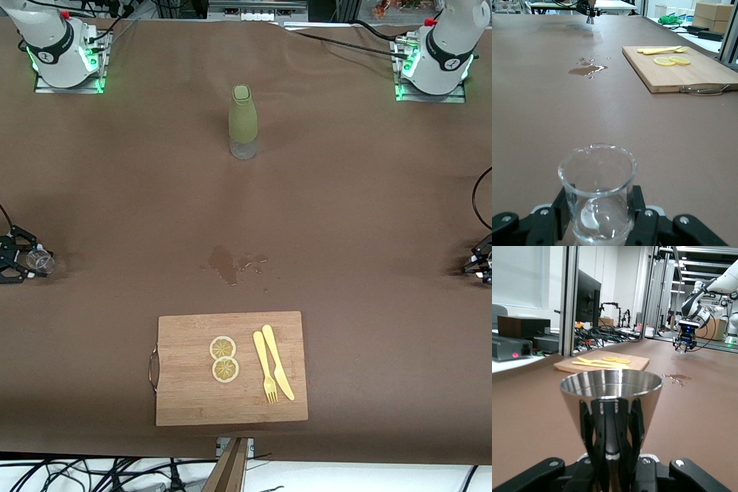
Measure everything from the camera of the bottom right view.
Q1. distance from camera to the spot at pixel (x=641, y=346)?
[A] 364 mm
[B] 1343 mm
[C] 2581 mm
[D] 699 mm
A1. [B]

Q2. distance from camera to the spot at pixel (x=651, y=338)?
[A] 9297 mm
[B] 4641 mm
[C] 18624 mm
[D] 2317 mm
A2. [D]

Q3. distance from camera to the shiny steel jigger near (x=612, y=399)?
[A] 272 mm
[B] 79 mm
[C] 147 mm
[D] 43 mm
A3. [B]

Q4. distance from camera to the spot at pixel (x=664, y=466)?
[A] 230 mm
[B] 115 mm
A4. [B]

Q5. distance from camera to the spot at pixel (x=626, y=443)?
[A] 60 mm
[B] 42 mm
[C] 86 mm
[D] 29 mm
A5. [C]

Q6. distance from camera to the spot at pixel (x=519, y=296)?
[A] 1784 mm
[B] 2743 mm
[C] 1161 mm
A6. [B]

